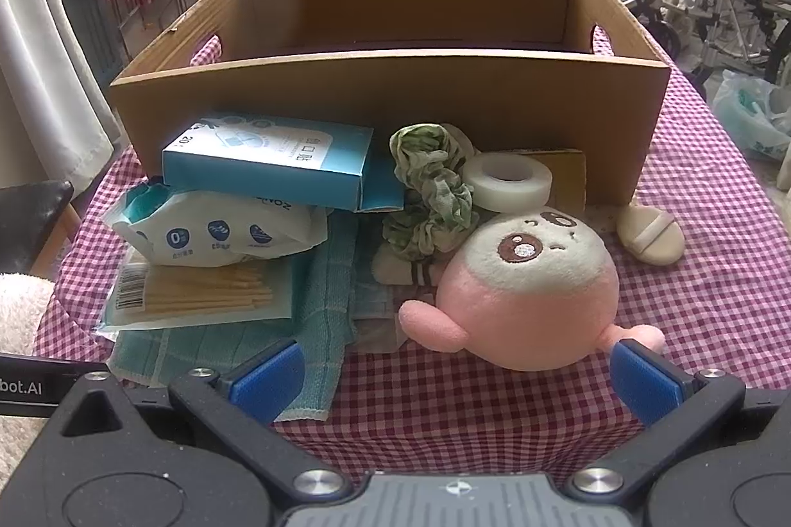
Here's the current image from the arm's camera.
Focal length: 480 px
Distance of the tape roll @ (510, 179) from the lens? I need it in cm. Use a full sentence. The distance between the lens and the tape roll @ (510, 179) is 25.6 centimetres.
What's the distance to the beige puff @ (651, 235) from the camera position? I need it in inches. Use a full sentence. The beige puff @ (651, 235) appears at a camera distance of 11.9 inches.
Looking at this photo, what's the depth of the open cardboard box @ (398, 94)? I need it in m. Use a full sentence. The camera sees the open cardboard box @ (398, 94) at a depth of 0.262 metres.
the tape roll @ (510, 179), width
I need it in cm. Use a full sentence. In reality, the tape roll @ (510, 179) is 4.4 centimetres wide.
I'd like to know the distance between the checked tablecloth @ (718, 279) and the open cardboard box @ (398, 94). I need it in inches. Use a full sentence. The checked tablecloth @ (718, 279) and the open cardboard box @ (398, 94) sit about 9.5 inches from each other.
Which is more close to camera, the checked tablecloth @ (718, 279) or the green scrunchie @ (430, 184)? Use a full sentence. Between the checked tablecloth @ (718, 279) and the green scrunchie @ (430, 184), the one closer to the camera is the green scrunchie.
